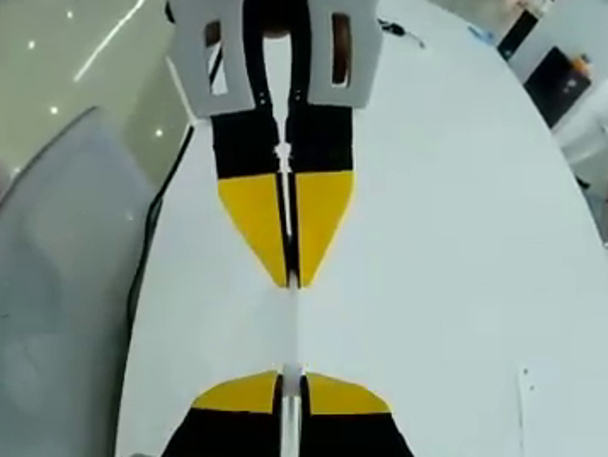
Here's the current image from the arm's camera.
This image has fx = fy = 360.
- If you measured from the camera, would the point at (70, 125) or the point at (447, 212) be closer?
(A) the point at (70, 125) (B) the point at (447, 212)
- A
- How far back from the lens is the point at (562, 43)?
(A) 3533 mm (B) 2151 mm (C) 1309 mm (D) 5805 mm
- B
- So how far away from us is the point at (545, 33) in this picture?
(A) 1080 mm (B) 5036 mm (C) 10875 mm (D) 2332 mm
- D
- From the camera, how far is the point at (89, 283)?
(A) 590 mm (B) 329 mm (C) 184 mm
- B
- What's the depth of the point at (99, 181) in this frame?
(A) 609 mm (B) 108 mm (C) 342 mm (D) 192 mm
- C
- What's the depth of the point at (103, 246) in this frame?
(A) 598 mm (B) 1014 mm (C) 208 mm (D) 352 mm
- D
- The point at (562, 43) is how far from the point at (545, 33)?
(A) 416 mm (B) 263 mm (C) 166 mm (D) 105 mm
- B
